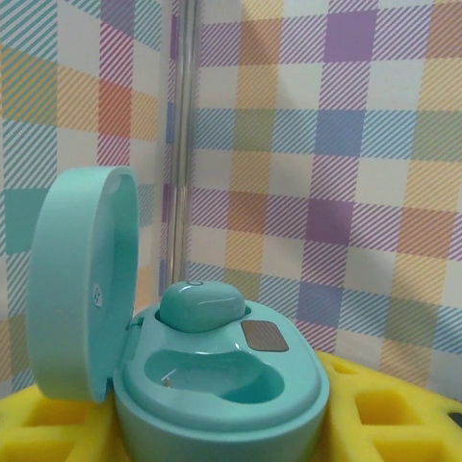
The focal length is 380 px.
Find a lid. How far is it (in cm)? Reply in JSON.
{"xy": [82, 281], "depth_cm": 5.0}
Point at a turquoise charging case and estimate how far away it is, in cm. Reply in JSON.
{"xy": [213, 377], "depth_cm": 7.1}
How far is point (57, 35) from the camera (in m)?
0.526
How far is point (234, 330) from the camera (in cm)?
8.2
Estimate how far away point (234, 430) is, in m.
0.055
